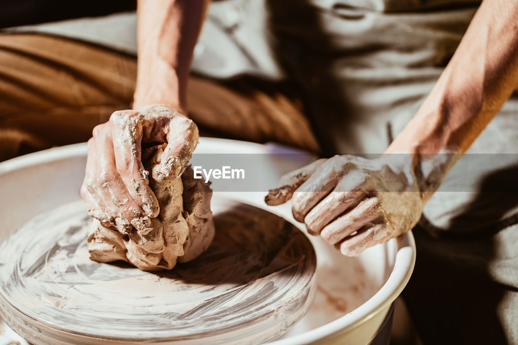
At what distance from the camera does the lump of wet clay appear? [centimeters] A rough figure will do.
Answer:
60cm
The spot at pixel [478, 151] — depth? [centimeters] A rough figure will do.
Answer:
84cm
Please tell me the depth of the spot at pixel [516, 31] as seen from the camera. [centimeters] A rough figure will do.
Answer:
67cm
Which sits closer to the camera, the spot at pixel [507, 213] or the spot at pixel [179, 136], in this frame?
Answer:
the spot at pixel [179, 136]
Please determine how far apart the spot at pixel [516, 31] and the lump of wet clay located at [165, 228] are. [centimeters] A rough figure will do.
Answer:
47cm
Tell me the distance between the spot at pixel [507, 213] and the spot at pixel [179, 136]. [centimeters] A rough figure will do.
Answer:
44cm
